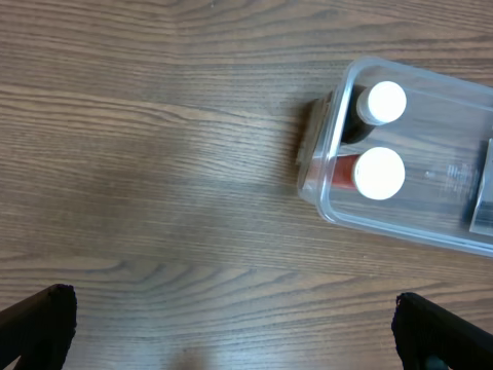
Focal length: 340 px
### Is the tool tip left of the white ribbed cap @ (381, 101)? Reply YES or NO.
YES.

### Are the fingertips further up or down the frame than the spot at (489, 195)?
In the frame, the fingertips appear further down.

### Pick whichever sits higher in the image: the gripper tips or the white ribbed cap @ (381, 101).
In the image, the white ribbed cap @ (381, 101) appears higher than the gripper tips.

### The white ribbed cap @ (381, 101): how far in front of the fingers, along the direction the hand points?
170 mm from the fingertips.

